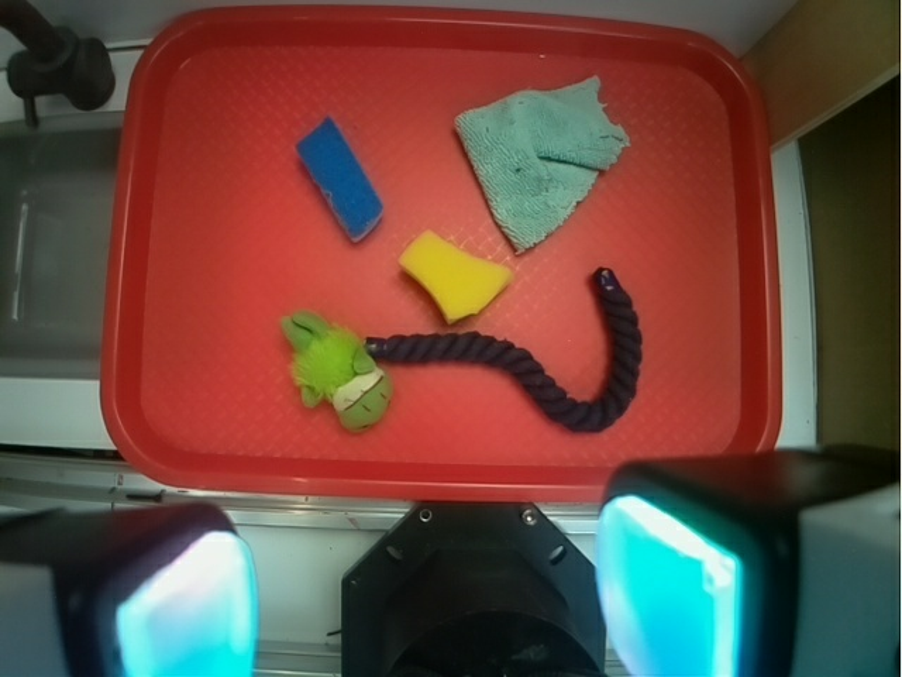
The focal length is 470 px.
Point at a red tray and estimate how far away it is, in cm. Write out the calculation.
Pixel: (154, 282)
Endpoints: (111, 244), (776, 266)
Apparent size = sqrt((776 - 111)**2 + (266 - 244)**2) = 665 px
Physical size ~ 39.3 cm
Distance = focal length * physical size / apparent size = 470 * 39.3 / 665 = 27.8 cm
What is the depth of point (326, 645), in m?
0.255
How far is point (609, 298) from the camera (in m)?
0.264
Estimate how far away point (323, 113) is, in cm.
28.0
